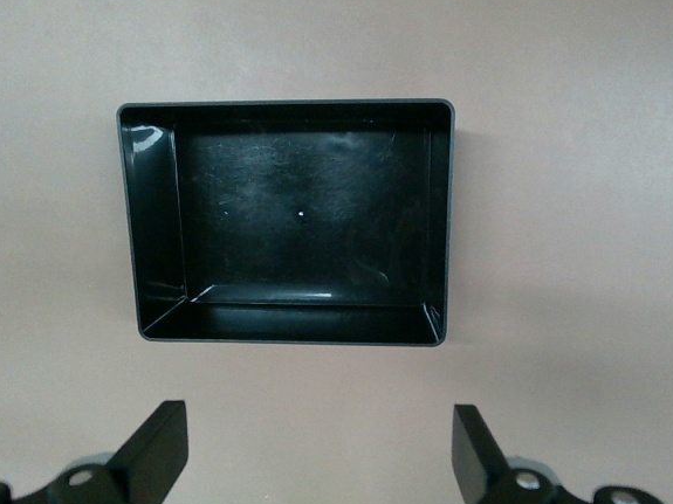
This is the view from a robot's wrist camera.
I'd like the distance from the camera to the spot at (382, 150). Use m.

0.518 m.

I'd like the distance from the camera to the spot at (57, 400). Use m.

0.626 m.

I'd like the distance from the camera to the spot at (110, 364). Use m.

0.608 m.

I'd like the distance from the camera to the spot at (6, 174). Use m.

0.571 m.

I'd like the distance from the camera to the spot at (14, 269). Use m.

0.594 m.

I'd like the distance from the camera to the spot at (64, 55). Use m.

0.535 m.

